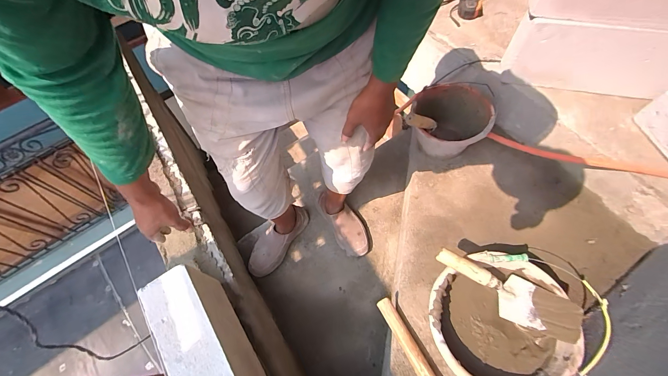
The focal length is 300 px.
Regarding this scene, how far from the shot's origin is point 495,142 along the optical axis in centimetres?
101.3

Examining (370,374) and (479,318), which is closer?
(479,318)

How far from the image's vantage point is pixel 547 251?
840mm

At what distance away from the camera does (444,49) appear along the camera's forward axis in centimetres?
110.0

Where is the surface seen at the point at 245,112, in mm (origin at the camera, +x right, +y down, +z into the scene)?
(-150, -129, 503)

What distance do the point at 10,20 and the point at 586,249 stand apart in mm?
1181

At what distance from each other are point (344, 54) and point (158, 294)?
0.58m

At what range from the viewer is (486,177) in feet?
3.18

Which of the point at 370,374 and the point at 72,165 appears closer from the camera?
the point at 370,374

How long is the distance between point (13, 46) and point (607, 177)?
3.914ft

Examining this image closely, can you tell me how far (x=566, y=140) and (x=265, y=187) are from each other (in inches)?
33.67

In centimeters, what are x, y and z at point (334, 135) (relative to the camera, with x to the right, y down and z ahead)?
(0.1, -11.1, 62.4)

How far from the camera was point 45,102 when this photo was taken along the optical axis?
0.34 metres

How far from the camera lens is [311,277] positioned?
3.369 ft

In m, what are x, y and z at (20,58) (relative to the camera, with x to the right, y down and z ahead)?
(-0.290, -0.120, 0.274)

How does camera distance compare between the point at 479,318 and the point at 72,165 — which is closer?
the point at 479,318

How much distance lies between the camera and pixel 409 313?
0.79 metres

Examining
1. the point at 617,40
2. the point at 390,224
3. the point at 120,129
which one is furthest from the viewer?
the point at 390,224

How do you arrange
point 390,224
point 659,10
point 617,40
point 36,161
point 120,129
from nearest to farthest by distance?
point 120,129
point 659,10
point 617,40
point 390,224
point 36,161

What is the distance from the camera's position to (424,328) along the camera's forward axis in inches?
29.87

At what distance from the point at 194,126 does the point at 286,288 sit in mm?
654

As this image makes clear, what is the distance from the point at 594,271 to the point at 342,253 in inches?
28.18

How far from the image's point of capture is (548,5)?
72.1 cm
